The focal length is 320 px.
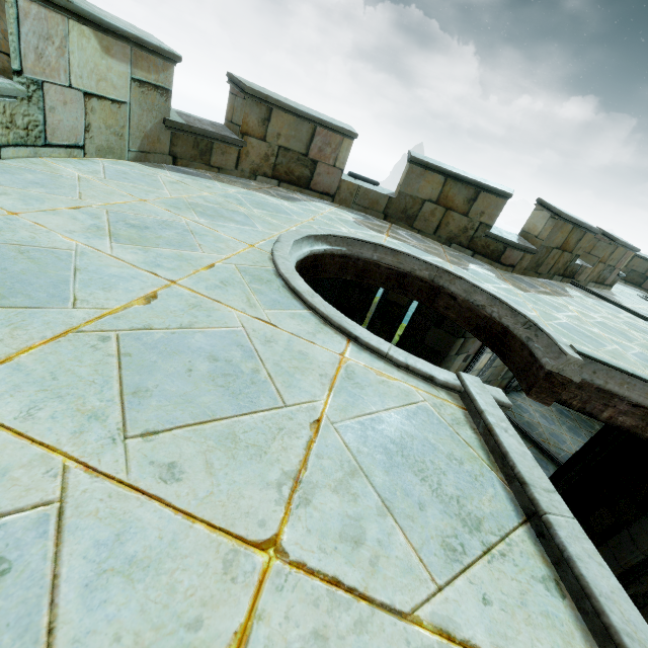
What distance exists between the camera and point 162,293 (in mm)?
2018

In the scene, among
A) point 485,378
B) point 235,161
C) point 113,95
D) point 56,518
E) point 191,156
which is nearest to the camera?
point 56,518

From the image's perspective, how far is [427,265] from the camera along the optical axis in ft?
16.9

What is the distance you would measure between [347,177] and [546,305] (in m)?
4.77

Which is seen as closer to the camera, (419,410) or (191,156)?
(419,410)

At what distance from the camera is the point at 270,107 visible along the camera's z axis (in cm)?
577

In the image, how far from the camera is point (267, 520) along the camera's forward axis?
1084 millimetres

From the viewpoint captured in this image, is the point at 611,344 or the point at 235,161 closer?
the point at 611,344

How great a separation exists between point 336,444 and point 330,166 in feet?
21.8

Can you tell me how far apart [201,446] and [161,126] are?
514cm

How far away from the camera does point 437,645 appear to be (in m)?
0.95

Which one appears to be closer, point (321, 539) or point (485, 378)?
point (321, 539)

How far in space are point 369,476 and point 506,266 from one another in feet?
23.4

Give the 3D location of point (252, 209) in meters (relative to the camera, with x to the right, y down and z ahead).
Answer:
(-0.99, -1.59, 4.49)

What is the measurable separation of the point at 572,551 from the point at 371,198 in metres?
7.13

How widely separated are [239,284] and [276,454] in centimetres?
149

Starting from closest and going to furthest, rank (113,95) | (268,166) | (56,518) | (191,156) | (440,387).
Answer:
1. (56,518)
2. (440,387)
3. (113,95)
4. (191,156)
5. (268,166)

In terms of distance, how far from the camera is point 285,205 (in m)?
5.42

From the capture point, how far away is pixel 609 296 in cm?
966

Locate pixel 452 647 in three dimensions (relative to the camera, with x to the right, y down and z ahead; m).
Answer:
(0.38, 0.95, 0.96)

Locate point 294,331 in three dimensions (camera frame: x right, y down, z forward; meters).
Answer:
(-0.20, 0.05, 2.15)

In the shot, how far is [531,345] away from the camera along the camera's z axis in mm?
3986

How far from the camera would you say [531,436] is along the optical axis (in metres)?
9.95
